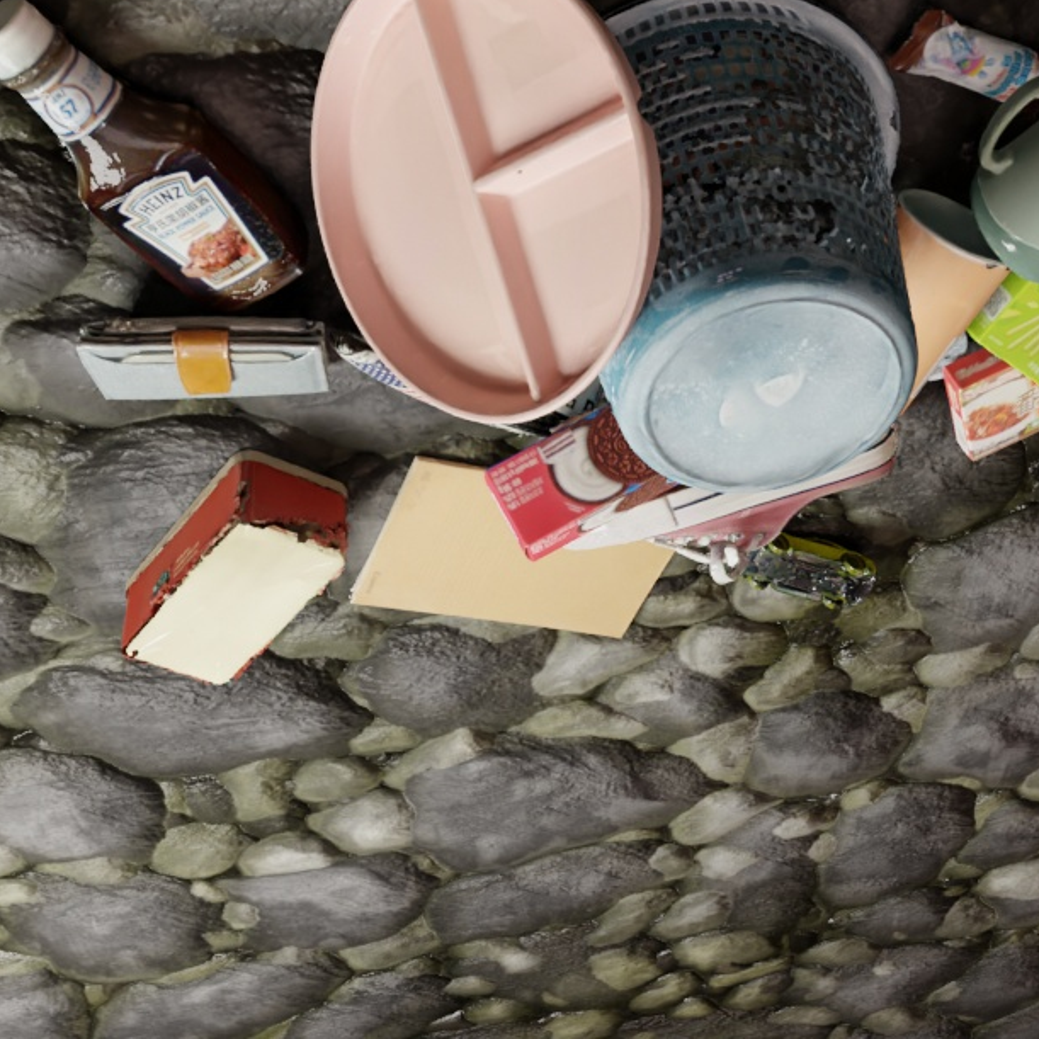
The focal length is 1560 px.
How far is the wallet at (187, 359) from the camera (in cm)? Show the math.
Edge pixels: (79, 357), (331, 357)
Actual span ≈ 14.3 cm
Apparent span = 331 - 79 = 252 px
Distance from the camera = focal length * actual span / apparent span = 1560 * 14.3 / 252 = 88.5 cm
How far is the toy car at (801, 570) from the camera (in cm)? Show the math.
Edge pixels: (750, 552), (872, 587)
Actual span ≈ 9.4 cm
Apparent span = sqrt((872 - 750)^2 + (587 - 552)^2) = 127 px
Distance from the camera = focal length * actual span / apparent span = 1560 * 9.4 / 127 = 115.5 cm
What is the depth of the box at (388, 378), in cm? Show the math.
Edge pixels: (331, 345), (599, 406)
Actual span ≈ 16.5 cm
Apparent span = sqrt((599 - 331)^2 + (406 - 345)^2) = 275 px
Distance from the camera = focal length * actual span / apparent span = 1560 * 16.5 / 275 = 93.6 cm
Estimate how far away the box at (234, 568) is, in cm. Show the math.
Edge pixels: (319, 475), (158, 668)
Actual span ≈ 16.5 cm
Apparent span = sqrt((319 - 158)^2 + (668 - 475)^2) = 251 px
Distance from the camera = focal length * actual span / apparent span = 1560 * 16.5 / 251 = 102.5 cm
